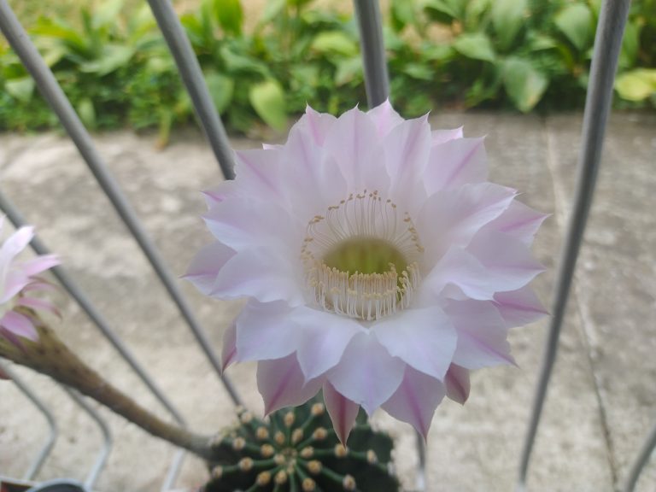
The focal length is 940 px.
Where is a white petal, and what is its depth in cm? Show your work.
Pixel: (407, 161)
Edges: (406, 211), (409, 120)
Size in pixels = sqrt((409 - 406)**2 + (211 - 120)**2) = 91 px
Actual size ~ 2.7 cm
Distance from the camera = focal length * actual size / size in pixels = 940 * 2.7 / 91 = 27.9 cm
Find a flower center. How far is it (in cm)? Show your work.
Pixel: (362, 257)
Edges: (355, 194), (367, 319)
Size in pixels = sqrt((367 - 355)**2 + (319 - 194)**2) = 126 px
Actual size ~ 3.9 cm
Distance from the camera = focal length * actual size / size in pixels = 940 * 3.9 / 126 = 29.1 cm
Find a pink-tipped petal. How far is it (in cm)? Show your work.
Pixel: (259, 278)
Edges: (217, 275), (301, 284)
Size in pixels = sqrt((301 - 217)**2 + (284 - 275)**2) = 84 px
Actual size ~ 2.4 cm
Distance from the camera = focal length * actual size / size in pixels = 940 * 2.4 / 84 = 26.9 cm
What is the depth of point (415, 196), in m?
0.280
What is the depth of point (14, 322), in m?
0.336
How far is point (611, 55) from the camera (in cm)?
27.3
